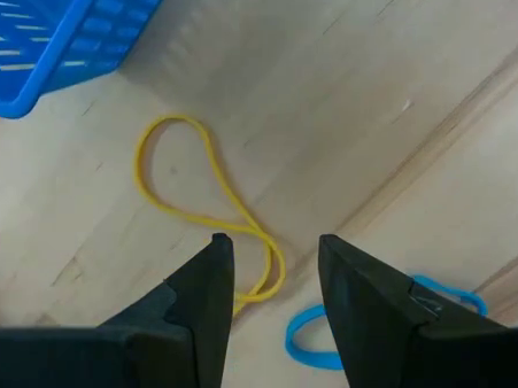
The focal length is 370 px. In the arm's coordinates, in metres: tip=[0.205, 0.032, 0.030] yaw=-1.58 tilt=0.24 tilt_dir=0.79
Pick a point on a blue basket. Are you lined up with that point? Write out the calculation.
Blue basket: pixel (24, 33)
Spot straight below the gripper: (287, 213)
Gap right in the picture ≈ -0.095 m
Gap up in the picture ≈ 0.068 m
Picture right, in the arm's axes = (cos(yaw), sin(yaw)) = (cos(-1.58), sin(-1.58)) = (-0.009, -1.000)
Picture up, in the arm's axes = (-sin(yaw), cos(yaw)) = (1.000, -0.009)
Move = gap right × picture right + gap up × picture up = -0.095 × (-0.009, -1.000) + 0.068 × (1.000, -0.009) = (0.069, 0.094) m
Target = tip + move = (0.205, 0.032) + (0.069, 0.094) = (0.274, 0.126) m
Length of the move = √(0.069² + 0.094²) = 0.117 m
Lined up (within 0.02 m)? 0.117 ≥ 0.02, so no
